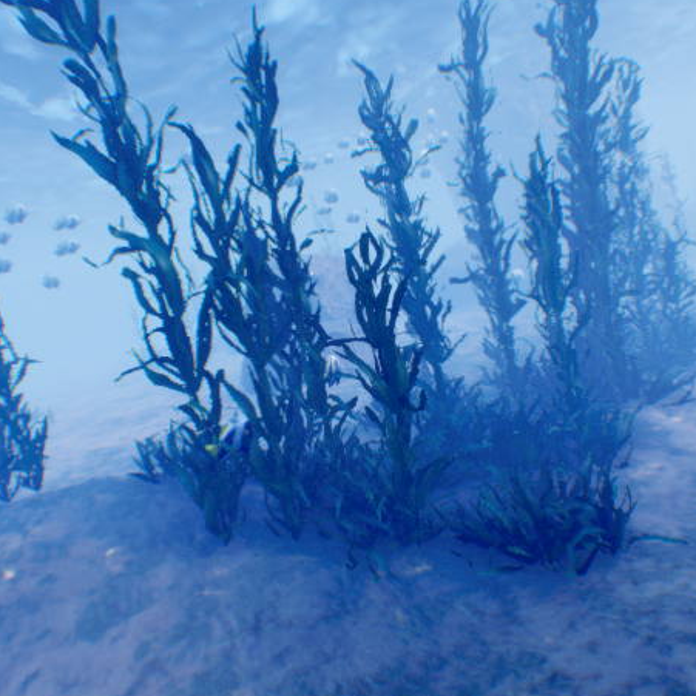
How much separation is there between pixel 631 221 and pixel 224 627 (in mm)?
10521

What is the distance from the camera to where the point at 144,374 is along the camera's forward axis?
1205 inches

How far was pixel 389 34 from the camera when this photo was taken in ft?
68.0

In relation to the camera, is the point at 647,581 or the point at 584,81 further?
the point at 584,81

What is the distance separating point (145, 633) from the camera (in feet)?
16.1

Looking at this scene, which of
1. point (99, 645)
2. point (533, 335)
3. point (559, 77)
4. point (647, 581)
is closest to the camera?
point (647, 581)

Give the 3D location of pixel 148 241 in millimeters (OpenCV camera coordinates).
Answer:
(-2103, -1130, 5322)

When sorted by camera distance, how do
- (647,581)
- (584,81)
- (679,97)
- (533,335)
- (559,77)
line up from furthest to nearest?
(679,97), (533,335), (559,77), (584,81), (647,581)

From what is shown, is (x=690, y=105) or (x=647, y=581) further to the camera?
(x=690, y=105)

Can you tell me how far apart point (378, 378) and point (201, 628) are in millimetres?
3036

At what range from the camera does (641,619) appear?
376 centimetres

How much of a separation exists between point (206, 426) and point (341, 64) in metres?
21.9

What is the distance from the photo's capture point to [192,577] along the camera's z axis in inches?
219

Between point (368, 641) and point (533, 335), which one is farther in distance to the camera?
point (533, 335)

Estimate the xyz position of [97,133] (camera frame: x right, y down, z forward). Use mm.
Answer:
(-12447, -10717, 25170)

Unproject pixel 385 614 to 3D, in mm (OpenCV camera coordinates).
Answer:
(372, 2638, 4864)

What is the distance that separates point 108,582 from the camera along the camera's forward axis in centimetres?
557

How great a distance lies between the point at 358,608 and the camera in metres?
5.03

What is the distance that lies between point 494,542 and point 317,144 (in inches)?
1367

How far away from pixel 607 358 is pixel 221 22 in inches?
664

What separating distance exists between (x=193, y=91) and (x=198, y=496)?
22.0 m

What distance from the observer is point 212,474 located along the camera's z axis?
5.95 m

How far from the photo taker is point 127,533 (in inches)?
249
